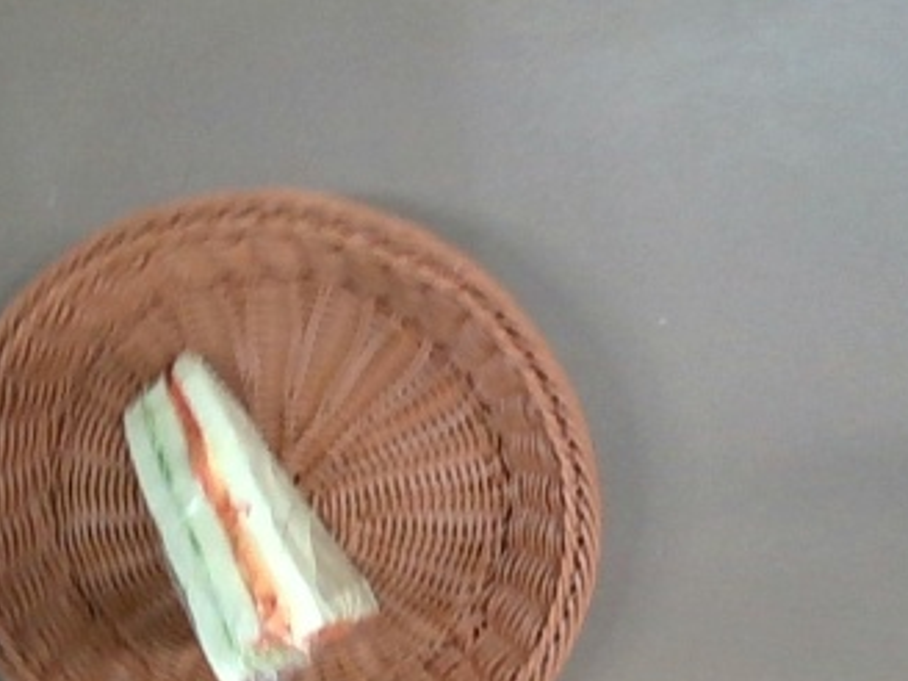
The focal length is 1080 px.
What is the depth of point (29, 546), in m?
0.514
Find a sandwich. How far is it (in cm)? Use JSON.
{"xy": [267, 582], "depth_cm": 42.5}
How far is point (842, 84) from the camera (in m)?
0.470
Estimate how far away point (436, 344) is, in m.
0.489
